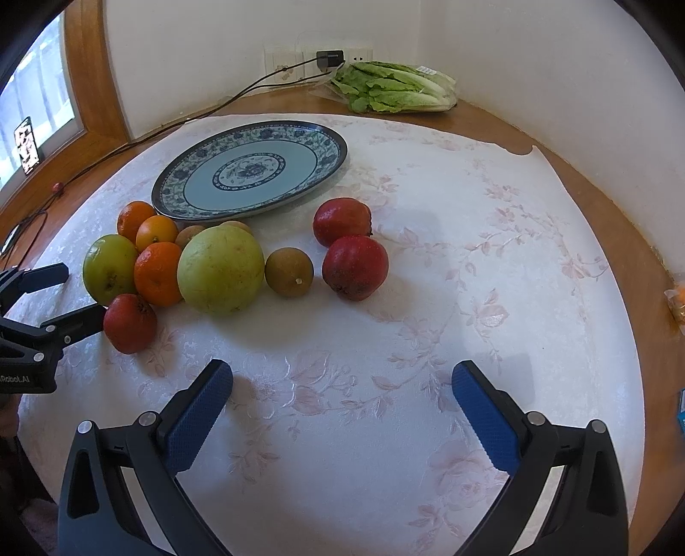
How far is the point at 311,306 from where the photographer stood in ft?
0.437

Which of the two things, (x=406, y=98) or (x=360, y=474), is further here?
(x=406, y=98)

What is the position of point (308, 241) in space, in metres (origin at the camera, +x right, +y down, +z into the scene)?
(-0.021, -0.029, 0.160)

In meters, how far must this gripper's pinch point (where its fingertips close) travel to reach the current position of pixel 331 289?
0.038

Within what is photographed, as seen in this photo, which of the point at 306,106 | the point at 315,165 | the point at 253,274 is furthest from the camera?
the point at 306,106

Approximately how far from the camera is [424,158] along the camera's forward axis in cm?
23.0

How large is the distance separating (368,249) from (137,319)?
12.0 centimetres

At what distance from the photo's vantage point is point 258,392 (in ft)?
0.351

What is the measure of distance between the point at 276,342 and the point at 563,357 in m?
0.162

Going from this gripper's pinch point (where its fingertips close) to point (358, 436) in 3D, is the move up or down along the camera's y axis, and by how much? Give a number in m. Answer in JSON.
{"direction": "down", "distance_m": 0.025}

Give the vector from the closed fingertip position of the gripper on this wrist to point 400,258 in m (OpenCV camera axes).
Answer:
(0.033, -0.055, 0.023)

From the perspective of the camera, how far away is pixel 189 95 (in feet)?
1.238

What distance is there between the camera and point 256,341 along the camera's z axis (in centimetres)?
12.1

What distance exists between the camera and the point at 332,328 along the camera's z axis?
126 mm

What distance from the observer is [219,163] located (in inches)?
8.57

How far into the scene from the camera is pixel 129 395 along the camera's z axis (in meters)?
0.098

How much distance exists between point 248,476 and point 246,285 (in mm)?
83

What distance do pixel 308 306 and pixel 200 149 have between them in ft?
0.741

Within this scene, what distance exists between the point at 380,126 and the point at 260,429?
1.102 ft

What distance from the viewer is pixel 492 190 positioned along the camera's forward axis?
201 mm

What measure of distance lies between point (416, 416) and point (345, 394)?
0.107 feet

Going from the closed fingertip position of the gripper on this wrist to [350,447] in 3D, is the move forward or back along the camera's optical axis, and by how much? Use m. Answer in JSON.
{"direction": "back", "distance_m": 0.035}

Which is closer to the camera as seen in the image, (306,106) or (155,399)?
(155,399)

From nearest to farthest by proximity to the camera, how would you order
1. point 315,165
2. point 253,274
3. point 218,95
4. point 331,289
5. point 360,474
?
1. point 360,474
2. point 253,274
3. point 331,289
4. point 315,165
5. point 218,95

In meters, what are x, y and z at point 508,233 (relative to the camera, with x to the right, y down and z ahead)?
(0.124, -0.042, 0.168)

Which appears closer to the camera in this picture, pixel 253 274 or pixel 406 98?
pixel 253 274

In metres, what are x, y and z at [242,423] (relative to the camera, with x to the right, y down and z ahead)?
(-0.044, 0.058, 0.098)
